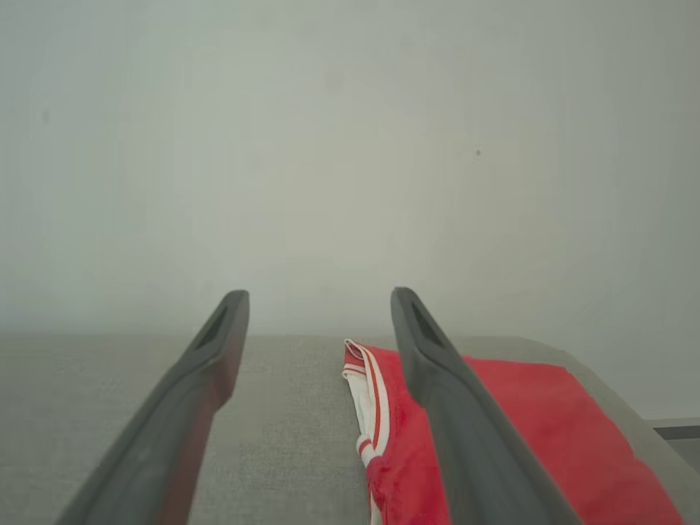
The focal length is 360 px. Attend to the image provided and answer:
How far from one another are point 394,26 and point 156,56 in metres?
0.30

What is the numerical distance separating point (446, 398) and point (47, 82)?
628 mm

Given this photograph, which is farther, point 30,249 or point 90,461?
point 30,249

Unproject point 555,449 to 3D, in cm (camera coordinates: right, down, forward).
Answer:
(15.5, 14.1, 26.3)

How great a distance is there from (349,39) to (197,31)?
190 millimetres

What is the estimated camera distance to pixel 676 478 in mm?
254

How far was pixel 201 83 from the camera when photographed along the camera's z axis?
46.6cm

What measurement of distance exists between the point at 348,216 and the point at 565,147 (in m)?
0.31

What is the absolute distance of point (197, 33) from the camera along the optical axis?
0.45 m

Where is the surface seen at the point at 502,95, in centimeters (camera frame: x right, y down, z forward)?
(19.5, -21.5, 48.2)

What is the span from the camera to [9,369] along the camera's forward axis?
0.32 m

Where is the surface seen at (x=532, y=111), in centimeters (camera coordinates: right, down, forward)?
(23.7, -19.7, 48.8)

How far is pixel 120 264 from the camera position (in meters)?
0.53

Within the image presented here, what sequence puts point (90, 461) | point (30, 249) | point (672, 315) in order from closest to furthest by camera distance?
point (90, 461)
point (30, 249)
point (672, 315)

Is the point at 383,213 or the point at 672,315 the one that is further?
the point at 672,315

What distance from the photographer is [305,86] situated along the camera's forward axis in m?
0.47

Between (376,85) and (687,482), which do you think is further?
(376,85)

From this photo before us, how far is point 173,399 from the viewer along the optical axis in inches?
2.73

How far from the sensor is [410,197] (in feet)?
1.69

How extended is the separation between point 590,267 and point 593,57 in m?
0.28

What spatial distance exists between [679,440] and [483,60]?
0.78 m

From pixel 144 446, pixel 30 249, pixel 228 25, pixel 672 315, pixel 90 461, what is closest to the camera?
pixel 144 446

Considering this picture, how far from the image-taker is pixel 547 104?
0.49m
